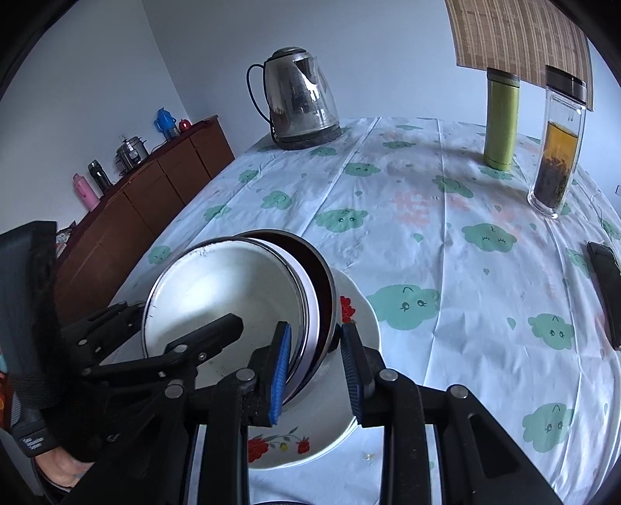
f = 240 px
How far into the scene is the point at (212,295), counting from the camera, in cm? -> 16.1
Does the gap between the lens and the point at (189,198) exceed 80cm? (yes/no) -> yes
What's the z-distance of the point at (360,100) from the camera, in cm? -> 137.4
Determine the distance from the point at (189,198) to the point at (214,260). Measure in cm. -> 210.8
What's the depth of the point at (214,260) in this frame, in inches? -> 6.1
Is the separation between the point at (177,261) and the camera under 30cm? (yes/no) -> yes
